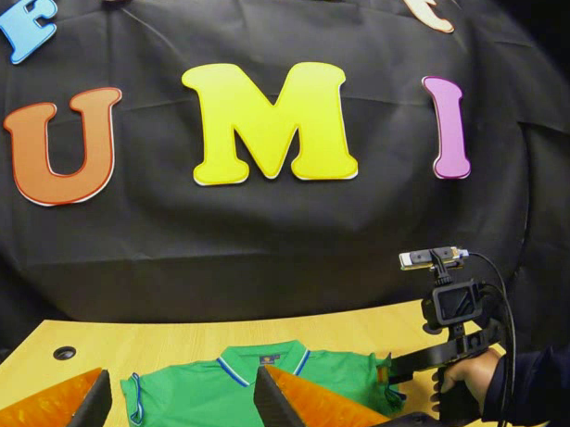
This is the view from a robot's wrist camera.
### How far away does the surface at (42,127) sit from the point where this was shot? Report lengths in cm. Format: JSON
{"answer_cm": 48.1}

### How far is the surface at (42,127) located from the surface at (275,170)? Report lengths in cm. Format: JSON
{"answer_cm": 53.6}

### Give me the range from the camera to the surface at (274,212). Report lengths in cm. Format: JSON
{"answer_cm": 59.2}

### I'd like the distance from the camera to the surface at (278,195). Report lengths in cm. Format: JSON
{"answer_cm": 59.1}

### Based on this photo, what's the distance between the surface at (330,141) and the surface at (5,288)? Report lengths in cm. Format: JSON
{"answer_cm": 87.8}

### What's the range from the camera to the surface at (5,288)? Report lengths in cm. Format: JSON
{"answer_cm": 47.0}

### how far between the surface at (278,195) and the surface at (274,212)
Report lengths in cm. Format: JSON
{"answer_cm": 3.8}

